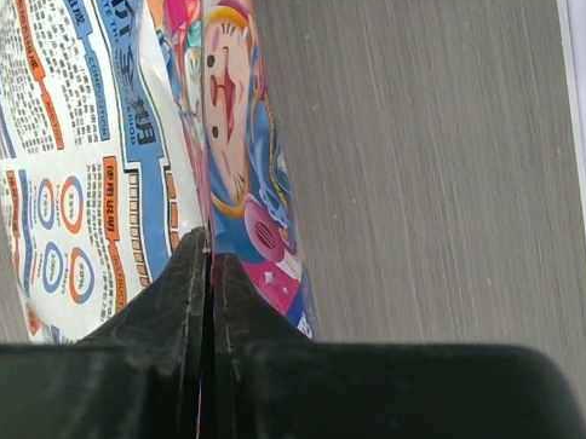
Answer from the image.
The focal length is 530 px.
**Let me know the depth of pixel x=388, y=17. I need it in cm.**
approximately 47.2 centimetres

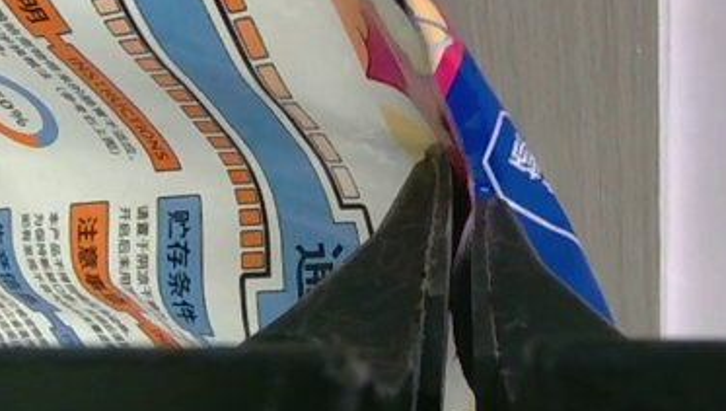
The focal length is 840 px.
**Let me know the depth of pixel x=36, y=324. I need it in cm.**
approximately 25.9 centimetres

